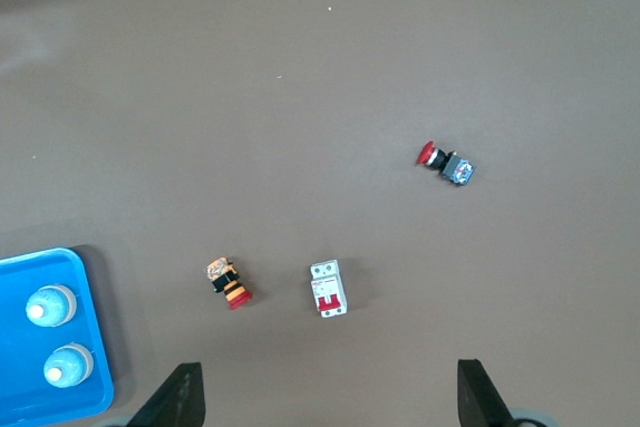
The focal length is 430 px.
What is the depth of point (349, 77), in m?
0.65
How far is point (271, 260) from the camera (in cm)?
66.7
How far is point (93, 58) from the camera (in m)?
0.66
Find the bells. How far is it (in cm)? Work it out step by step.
Position in the image: (51, 304)
Edge pixels: (51, 285), (51, 327)
Size in pixels = 327 - 285 = 42 px
Actual size ≈ 6.2 cm
Depth = focal length * actual size / size in pixels = 430 * 6.2 / 42 = 63.5 cm
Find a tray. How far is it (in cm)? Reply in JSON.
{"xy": [98, 388], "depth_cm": 67.5}
